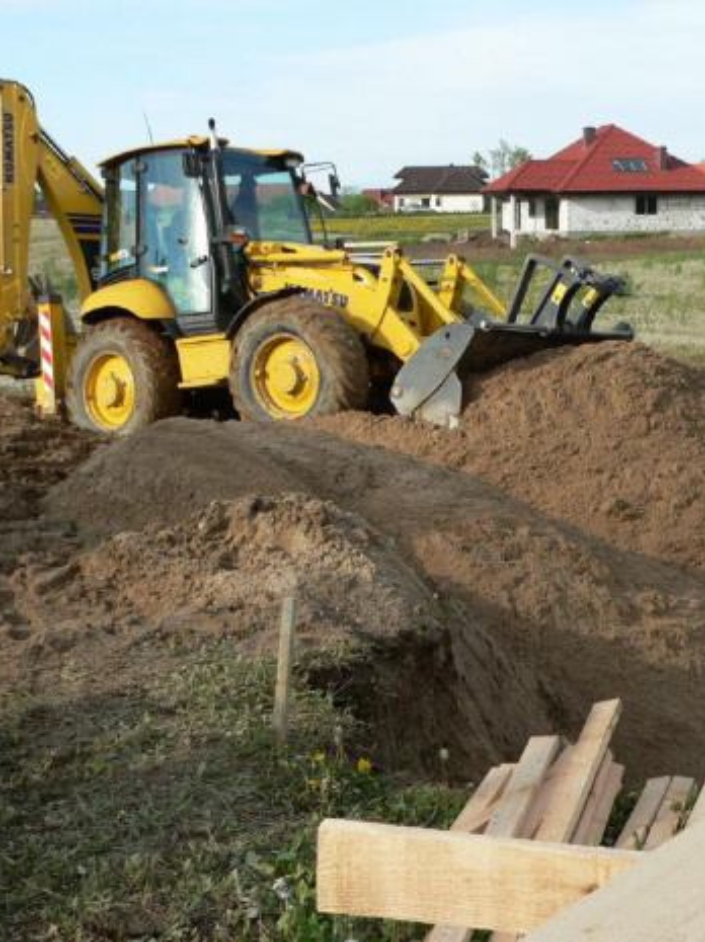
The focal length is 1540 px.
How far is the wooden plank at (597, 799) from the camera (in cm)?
412.5
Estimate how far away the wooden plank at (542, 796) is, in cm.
400.4
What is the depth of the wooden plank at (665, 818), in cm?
448.0
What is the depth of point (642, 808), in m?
4.461
